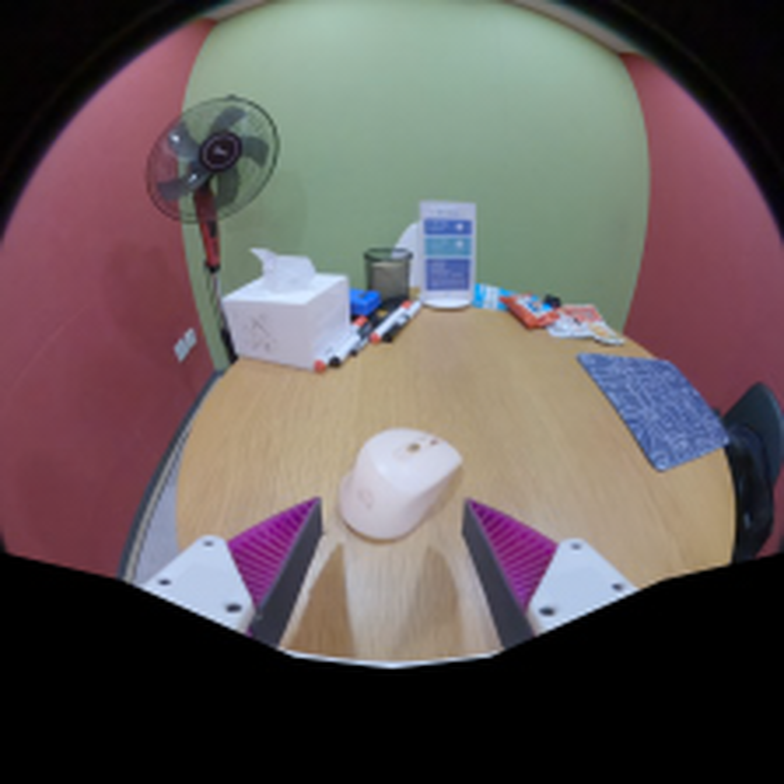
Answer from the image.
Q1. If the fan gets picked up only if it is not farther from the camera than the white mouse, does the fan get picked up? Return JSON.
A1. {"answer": "no"}

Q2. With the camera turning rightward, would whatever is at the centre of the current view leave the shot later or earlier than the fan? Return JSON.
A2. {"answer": "later"}

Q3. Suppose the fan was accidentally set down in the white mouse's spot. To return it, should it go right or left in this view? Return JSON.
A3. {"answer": "left"}

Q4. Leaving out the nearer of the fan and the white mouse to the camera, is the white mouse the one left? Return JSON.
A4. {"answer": "no"}

